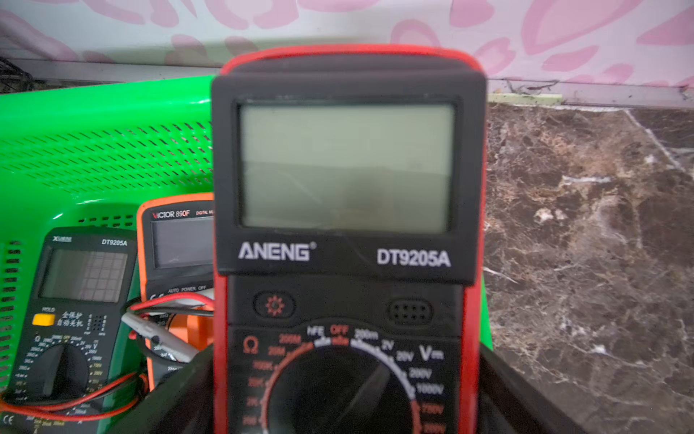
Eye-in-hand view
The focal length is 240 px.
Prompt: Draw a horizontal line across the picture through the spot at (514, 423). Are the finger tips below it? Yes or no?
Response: No.

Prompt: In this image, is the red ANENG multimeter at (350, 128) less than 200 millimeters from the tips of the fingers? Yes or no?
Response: Yes.

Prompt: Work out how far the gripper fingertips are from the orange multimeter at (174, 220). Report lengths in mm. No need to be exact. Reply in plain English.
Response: That's about 151 millimeters.

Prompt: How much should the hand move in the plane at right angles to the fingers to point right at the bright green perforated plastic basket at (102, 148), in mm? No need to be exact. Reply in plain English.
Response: Go 162 millimeters left and 54 millimeters up.

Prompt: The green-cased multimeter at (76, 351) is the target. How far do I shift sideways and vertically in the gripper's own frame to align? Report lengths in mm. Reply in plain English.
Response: It's 196 millimeters left and 72 millimeters down in the gripper's frame.

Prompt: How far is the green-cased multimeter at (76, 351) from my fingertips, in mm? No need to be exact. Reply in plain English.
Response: It measures 215 millimeters.

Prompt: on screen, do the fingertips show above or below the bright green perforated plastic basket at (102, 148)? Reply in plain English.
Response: In the shot, the fingertips are below the bright green perforated plastic basket at (102, 148).

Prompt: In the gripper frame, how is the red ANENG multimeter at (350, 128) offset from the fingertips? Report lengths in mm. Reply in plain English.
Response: Using the gripper's own axes, the move from the fingertips to the red ANENG multimeter at (350, 128) is 1 millimeter right, 78 millimeters up and 9 millimeters forward.

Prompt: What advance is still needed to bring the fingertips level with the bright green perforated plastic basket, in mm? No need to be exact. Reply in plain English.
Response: Roughly 99 millimeters ahead of the tips.

